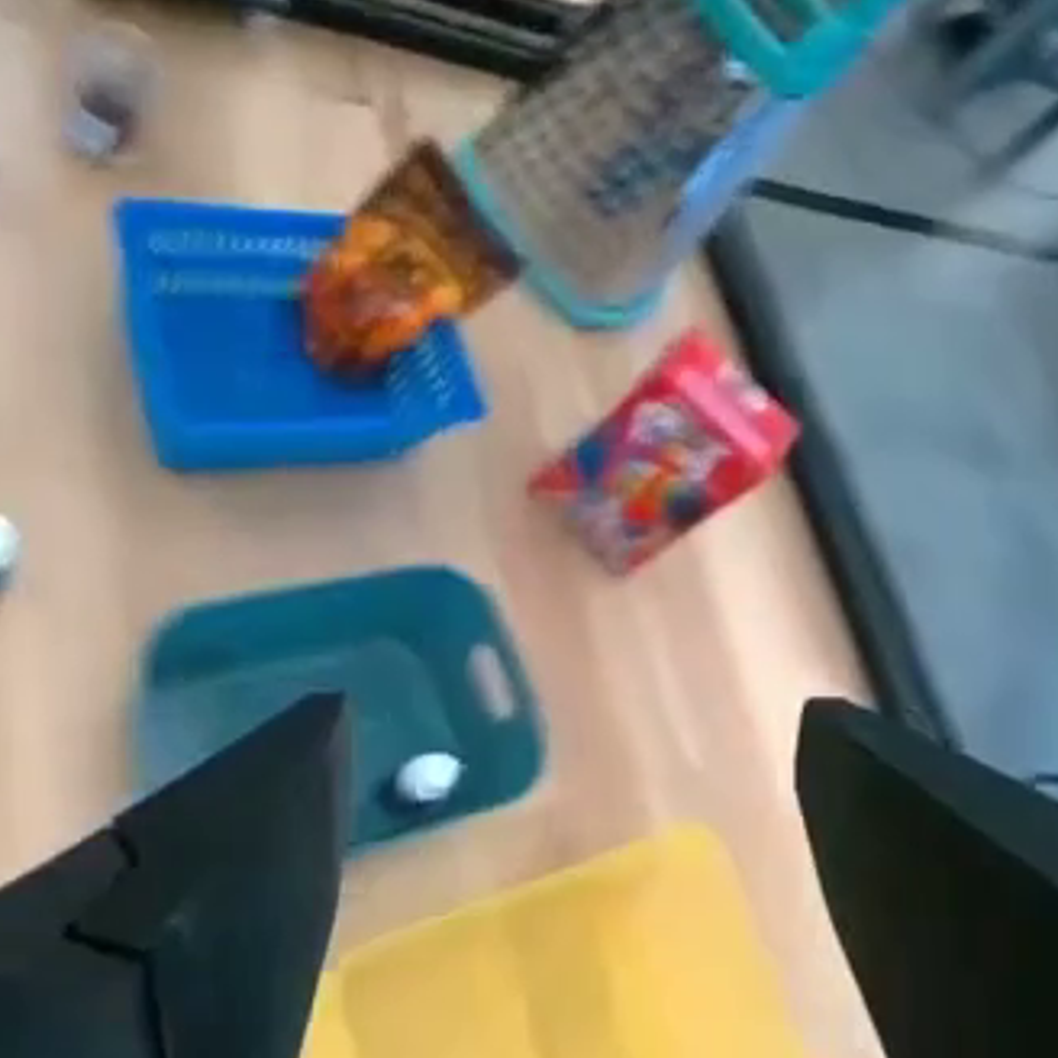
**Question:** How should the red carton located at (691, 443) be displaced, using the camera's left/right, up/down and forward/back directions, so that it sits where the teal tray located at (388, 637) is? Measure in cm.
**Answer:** left by 14.0, down by 9.0, back by 1.2

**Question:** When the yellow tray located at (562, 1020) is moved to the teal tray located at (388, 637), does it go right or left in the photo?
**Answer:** left

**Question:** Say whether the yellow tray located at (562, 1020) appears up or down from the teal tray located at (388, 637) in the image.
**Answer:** down

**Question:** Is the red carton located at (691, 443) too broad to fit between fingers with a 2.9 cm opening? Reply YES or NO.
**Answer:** YES

